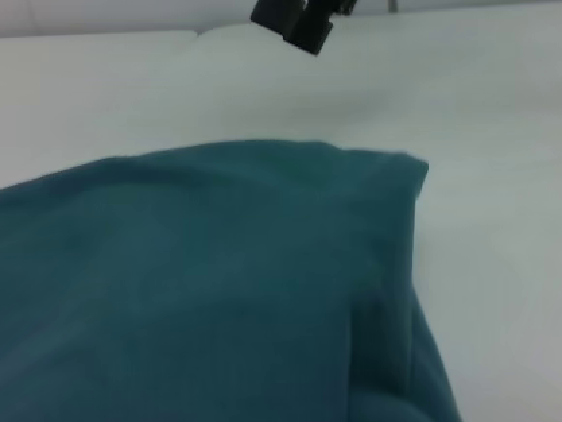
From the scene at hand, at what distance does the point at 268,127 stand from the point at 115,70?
0.214 metres

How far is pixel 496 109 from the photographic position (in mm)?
473

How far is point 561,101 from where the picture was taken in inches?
18.44

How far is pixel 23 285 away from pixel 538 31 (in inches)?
16.93

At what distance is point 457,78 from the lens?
0.527 m

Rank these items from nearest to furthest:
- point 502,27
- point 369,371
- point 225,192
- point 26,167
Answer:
point 369,371, point 225,192, point 26,167, point 502,27

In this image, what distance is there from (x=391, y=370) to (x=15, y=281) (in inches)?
5.61

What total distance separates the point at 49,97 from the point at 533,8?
0.377 metres

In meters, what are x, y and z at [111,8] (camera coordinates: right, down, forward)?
(-0.163, -0.195, 0.780)

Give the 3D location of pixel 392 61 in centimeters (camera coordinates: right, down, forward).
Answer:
(7.8, -10.5, 57.7)

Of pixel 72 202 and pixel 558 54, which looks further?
pixel 558 54

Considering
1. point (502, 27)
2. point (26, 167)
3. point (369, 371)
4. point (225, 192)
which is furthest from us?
point (502, 27)

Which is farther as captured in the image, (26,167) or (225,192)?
(26,167)

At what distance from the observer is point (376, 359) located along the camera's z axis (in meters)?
0.224

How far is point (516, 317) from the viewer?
0.302 m

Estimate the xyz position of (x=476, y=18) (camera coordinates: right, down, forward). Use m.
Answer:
(0.150, -0.149, 0.638)

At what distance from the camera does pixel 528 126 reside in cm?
44.5

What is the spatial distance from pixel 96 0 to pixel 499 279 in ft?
1.880

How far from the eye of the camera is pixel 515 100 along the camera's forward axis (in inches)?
18.93

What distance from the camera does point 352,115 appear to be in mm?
501

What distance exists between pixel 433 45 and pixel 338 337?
16.32 inches

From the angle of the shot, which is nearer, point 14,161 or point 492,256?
point 492,256

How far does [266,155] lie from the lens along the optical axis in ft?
1.084
